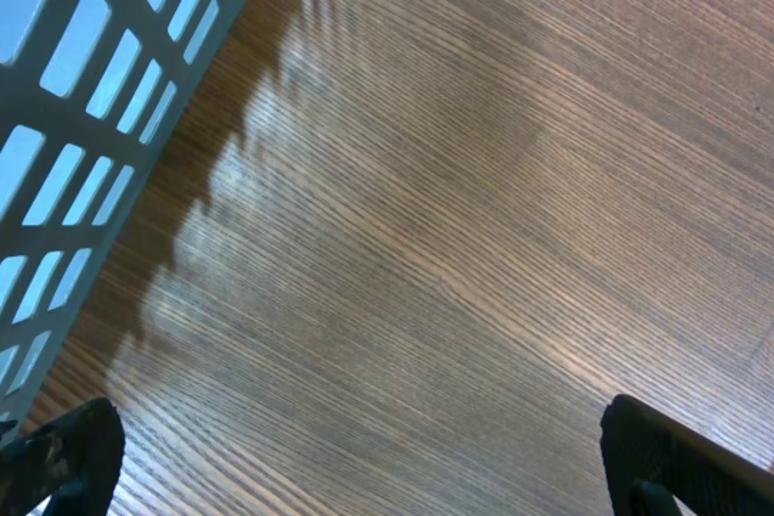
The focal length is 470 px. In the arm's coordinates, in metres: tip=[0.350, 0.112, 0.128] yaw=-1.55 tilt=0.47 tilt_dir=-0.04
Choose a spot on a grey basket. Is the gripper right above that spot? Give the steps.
Grey basket: pixel (53, 80)
Where the gripper would land: (353, 330)
Offset right in the picture ≈ -0.088 m
Offset up in the picture ≈ 0.084 m
Picture right, in the arm's axes = (cos(yaw), sin(yaw)) = (cos(-1.55), sin(-1.55)) = (0.021, -1.000)
Picture up, in the arm's axes = (-sin(yaw), cos(yaw)) = (1.000, 0.021)
Move = offset right × picture right + offset up × picture up = -0.088 × (0.021, -1.000) + 0.084 × (1.000, 0.021) = (0.082, 0.090) m
New position = tip + move = (0.350, 0.112) + (0.082, 0.090) = (0.432, 0.202) m
Distance to move = √(0.082² + 0.090²) = 0.122 m
Lined up (within 0.02 m)? 0.122 ≥ 0.02, so no
